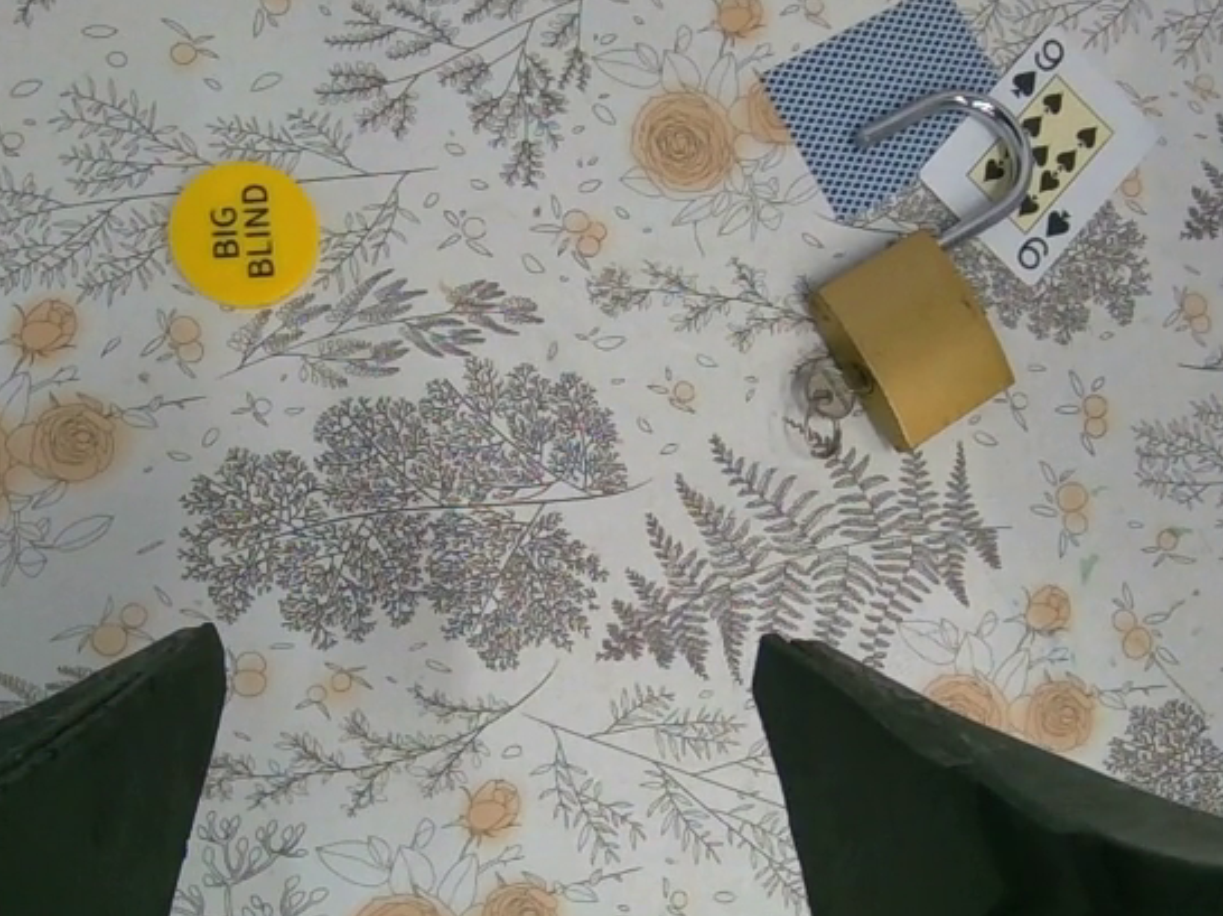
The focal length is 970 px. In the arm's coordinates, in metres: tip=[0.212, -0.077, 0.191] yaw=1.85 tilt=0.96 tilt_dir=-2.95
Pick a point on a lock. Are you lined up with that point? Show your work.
Lock: pixel (897, 314)
Going straight down, the gripper lands at: (431, 636)
Gap right in the picture ≈ 0.162 m
Gap up in the picture ≈ 0.114 m
Picture right, in the arm's axes = (cos(yaw), sin(yaw)) = (cos(1.85), sin(1.85)) = (-0.276, 0.961)
Picture up, in the arm's axes = (-sin(yaw), cos(yaw)) = (-0.961, -0.276)
Move = gap right × picture right + gap up × picture up = 0.162 × (-0.276, 0.961) + 0.114 × (-0.961, -0.276) = (-0.154, 0.124) m
Target = tip + move = (0.212, -0.077) + (-0.154, 0.124) = (0.058, 0.047) m
Distance to move = √((-0.154)² + 0.124²) = 0.198 m
Lined up (within 0.02 m)? 0.198 ≥ 0.02, so no
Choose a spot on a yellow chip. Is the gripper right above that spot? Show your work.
Yellow chip: pixel (243, 225)
Going straight down, the gripper lands at: (431, 636)
Gap right in the picture ≈ -0.066 m
Gap up in the picture ≈ 0.140 m
Picture right, in the arm's axes = (cos(yaw), sin(yaw)) = (cos(1.85), sin(1.85)) = (-0.276, 0.961)
Picture up, in the arm's axes = (-sin(yaw), cos(yaw)) = (-0.961, -0.276)
Move = gap right × picture right + gap up × picture up = -0.066 × (-0.276, 0.961) + 0.140 × (-0.961, -0.276) = (-0.116, -0.102) m
Target = tip + move = (0.212, -0.077) + (-0.116, -0.102) = (0.096, -0.179) m
Distance to move = √((-0.116)² + (-0.102)²) = 0.154 m
Lined up (within 0.02 m)? 0.154 ≥ 0.02, so no
